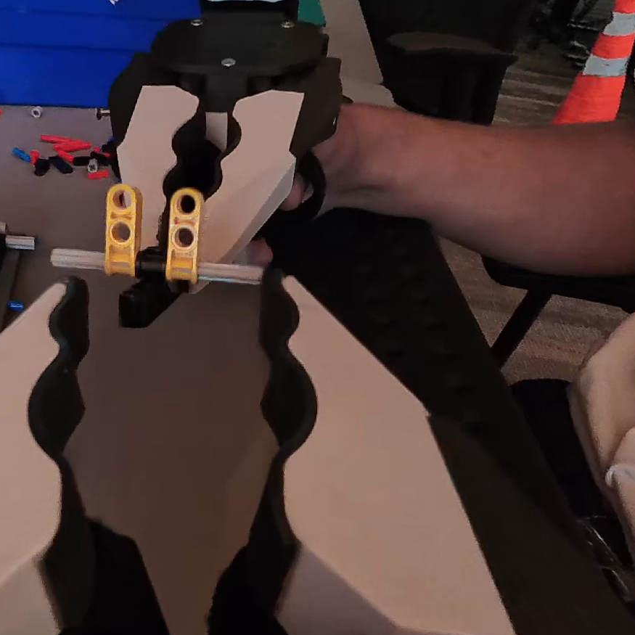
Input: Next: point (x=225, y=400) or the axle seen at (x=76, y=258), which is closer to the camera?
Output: The axle seen at (x=76, y=258)
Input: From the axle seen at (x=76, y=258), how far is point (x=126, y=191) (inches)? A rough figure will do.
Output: About 1 inch
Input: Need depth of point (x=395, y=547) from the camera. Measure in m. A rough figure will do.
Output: About 0.08 metres
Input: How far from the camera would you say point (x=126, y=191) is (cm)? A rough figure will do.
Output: About 14 centimetres
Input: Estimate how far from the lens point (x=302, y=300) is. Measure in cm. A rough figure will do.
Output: About 13 centimetres
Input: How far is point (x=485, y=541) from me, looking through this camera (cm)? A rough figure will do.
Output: About 8 centimetres
